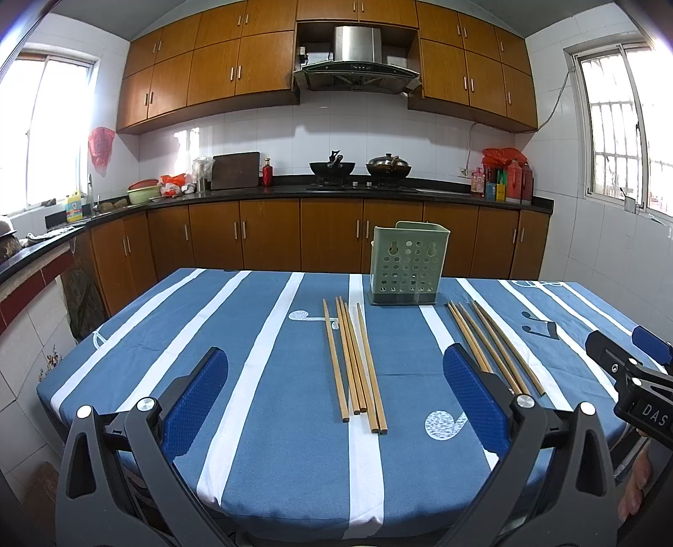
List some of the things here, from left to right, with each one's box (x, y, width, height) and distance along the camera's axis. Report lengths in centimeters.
1. red plastic bag: [161, 173, 25, 14], 185.8 cm
2. red bottle: [262, 158, 11, 28], 189.3 cm
3. stainless steel range hood: [294, 26, 126, 68], 129.9 cm
4. black wok: [309, 162, 46, 17], 162.6 cm
5. wooden chopstick: [346, 308, 33, 125], 23.8 cm
6. wooden chopstick: [357, 303, 31, 132], 23.5 cm
7. black wok: [366, 164, 45, 16], 164.9 cm
8. green plastic utensil holder: [370, 221, 80, 84], 44.1 cm
9. red plastic bag: [482, 148, 45, 18], 171.1 cm

